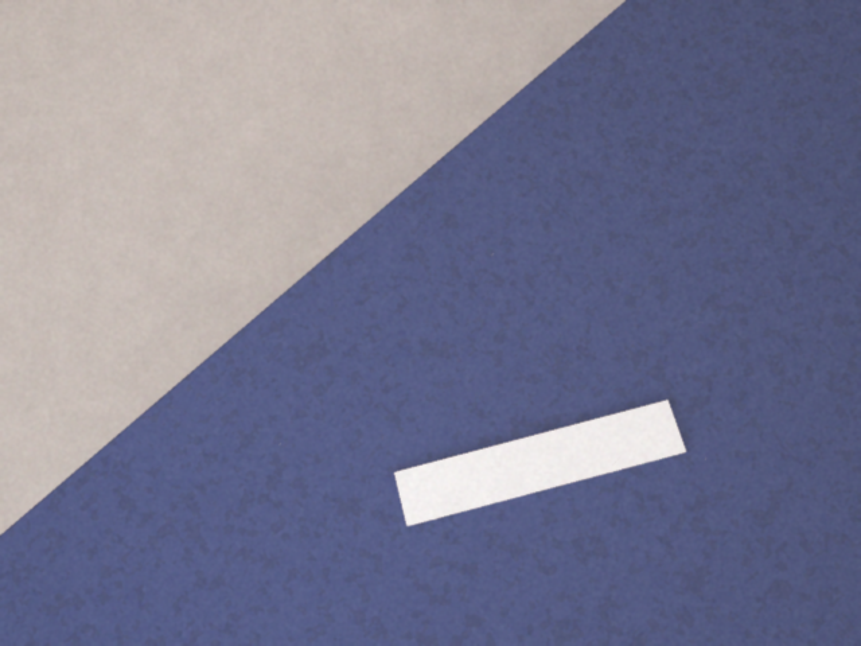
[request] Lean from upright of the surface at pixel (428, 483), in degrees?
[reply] Approximately 90 degrees
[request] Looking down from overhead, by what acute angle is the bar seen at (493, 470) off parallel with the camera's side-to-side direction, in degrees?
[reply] Approximately 14 degrees
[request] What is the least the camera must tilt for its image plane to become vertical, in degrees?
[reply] Approximately 72 degrees
